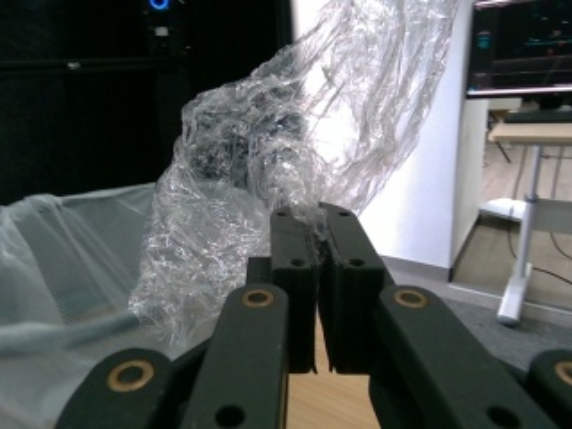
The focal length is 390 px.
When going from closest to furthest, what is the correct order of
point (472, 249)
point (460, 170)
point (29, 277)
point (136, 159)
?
point (29, 277) → point (136, 159) → point (460, 170) → point (472, 249)

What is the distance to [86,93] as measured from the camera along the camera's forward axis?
47.85 inches

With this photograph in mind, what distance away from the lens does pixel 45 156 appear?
3.716ft

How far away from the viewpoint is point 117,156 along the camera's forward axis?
1342 mm

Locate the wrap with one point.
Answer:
(292, 142)

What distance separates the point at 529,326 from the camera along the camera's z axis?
1.47 metres

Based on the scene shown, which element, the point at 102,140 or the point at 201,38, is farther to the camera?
the point at 201,38

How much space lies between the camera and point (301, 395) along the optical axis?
45.3 cm

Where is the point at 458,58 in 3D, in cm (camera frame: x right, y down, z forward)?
(64.9, -59.0, 147.3)

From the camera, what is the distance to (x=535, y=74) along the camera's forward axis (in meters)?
1.40

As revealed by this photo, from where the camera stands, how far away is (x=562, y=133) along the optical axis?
47.86 inches

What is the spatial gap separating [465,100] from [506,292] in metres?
0.80

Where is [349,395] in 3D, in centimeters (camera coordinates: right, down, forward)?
(7.2, 20.8, 44.5)

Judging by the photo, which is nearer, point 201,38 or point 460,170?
point 201,38

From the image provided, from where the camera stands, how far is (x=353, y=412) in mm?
424

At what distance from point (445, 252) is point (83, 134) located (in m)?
1.52

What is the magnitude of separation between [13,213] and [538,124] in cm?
156.1

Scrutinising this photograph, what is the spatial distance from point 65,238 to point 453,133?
1.54 metres
